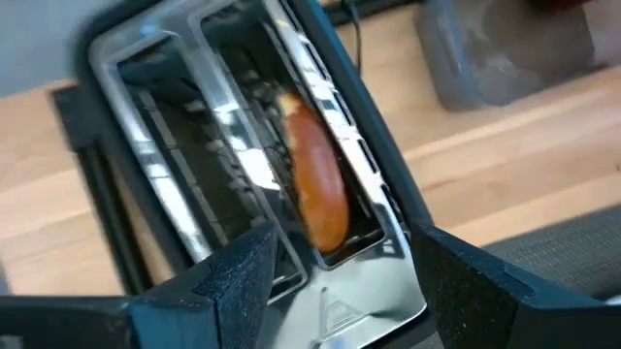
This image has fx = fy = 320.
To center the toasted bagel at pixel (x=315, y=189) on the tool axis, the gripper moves 9 millimetres left and 1 millimetre up.
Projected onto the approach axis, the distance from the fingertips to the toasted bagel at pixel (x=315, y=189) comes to 38 millimetres.
